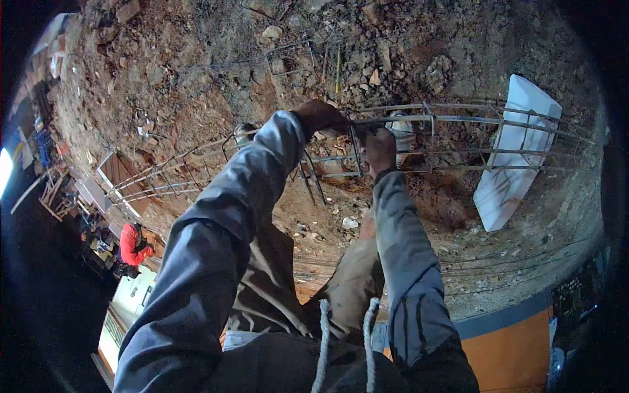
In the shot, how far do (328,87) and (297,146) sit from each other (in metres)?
0.41

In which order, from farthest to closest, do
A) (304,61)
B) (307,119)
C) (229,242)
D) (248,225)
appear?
(304,61), (307,119), (248,225), (229,242)

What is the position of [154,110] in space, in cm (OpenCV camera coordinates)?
(-77.4, -40.9, 72.8)

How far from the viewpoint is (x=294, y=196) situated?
3.372 feet

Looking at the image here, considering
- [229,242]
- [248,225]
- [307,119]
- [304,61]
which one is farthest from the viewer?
[304,61]

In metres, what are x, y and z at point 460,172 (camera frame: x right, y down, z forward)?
(0.620, -0.080, 0.652)

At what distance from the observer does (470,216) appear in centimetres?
82.2

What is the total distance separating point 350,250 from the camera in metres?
0.56

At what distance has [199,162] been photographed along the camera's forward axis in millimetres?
940

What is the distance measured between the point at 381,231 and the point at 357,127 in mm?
206

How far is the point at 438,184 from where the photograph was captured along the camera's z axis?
74.1cm

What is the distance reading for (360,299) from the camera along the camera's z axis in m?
0.41

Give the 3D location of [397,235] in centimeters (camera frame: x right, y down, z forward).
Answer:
(14.4, 7.2, 30.2)

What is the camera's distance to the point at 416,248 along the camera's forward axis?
0.28 metres

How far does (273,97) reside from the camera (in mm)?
668

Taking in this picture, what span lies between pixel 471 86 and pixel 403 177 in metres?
0.45

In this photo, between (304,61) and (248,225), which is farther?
(304,61)

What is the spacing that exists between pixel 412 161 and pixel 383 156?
455mm

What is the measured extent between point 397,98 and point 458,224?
82.6 cm

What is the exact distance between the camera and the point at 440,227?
0.94 m

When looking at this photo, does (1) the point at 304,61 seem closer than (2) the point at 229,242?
No

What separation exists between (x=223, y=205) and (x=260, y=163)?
7.8 cm
